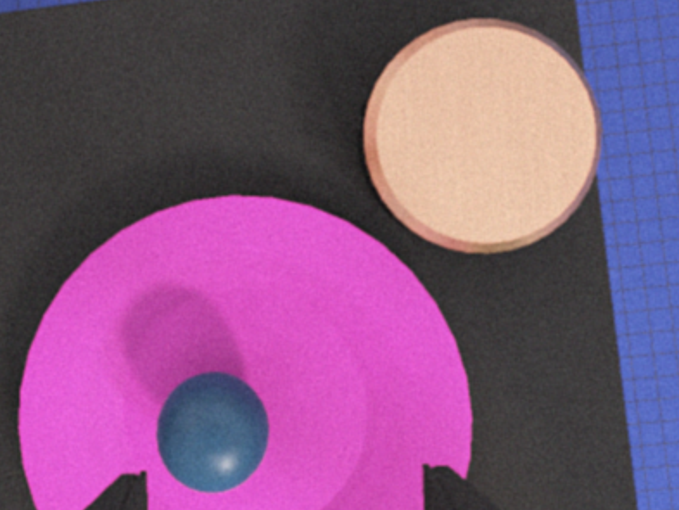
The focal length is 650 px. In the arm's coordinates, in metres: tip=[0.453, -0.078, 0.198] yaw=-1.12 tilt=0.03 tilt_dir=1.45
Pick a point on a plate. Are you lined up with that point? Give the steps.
Plate: pixel (313, 367)
Going straight down, the gripper lands at: (288, 357)
Offset right in the picture ≈ 0.010 m
Offset up in the picture ≈ -0.005 m
Picture right, in the arm's axes = (cos(yaw), sin(yaw)) = (cos(-1.12), sin(-1.12)) = (0.436, -0.900)
Picture up, in the arm's axes = (-sin(yaw), cos(yaw)) = (0.900, 0.436)
Move = offset right × picture right + offset up × picture up = 0.010 × (0.436, -0.900) + (-0.005) × (0.900, 0.436) = (0.000, -0.011) m
Target = tip + move = (0.453, -0.078) + (0.000, -0.011) = (0.453, -0.089) m
Distance to move = √(0.000² + (-0.011)²) = 0.011 m
Lined up (within 0.02 m)? 0.011 < 0.02, so yes
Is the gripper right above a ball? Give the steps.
Ball: pixel (213, 433)
Going straight down, the gripper lands at: (288, 357)
Offset right in the picture ≈ -0.026 m
Offset up in the picture ≈ -0.015 m
Picture right, in the arm's axes = (cos(yaw), sin(yaw)) = (cos(-1.12), sin(-1.12)) = (0.436, -0.900)
Picture up, in the arm's axes = (-sin(yaw), cos(yaw)) = (0.900, 0.436)
Move = offset right × picture right + offset up × picture up = -0.026 × (0.436, -0.900) + (-0.015) × (0.900, 0.436) = (-0.025, 0.017) m
Target = tip + move = (0.453, -0.078) + (-0.025, 0.017) = (0.428, -0.061) m
Distance to move = √((-0.025)² + 0.017²) = 0.030 m
Lined up (within 0.02 m)? 0.030 ≥ 0.02, so no
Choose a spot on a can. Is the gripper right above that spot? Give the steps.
Can: pixel (481, 135)
Going straight down, the gripper lands at: (288, 357)
Offset right in the picture ≈ 0.071 m
Offset up in the picture ≈ 0.085 m
Picture right, in the arm's axes = (cos(yaw), sin(yaw)) = (cos(-1.12), sin(-1.12)) = (0.436, -0.900)
Picture up, in the arm's axes = (-sin(yaw), cos(yaw)) = (0.900, 0.436)
Move = offset right × picture right + offset up × picture up = 0.071 × (0.436, -0.900) + 0.085 × (0.900, 0.436) = (0.107, -0.027) m
Target = tip + move = (0.453, -0.078) + (0.107, -0.027) = (0.560, -0.105) m
Distance to move = √(0.107² + (-0.027)²) = 0.110 m
Lined up (within 0.02 m)? 0.110 ≥ 0.02, so no
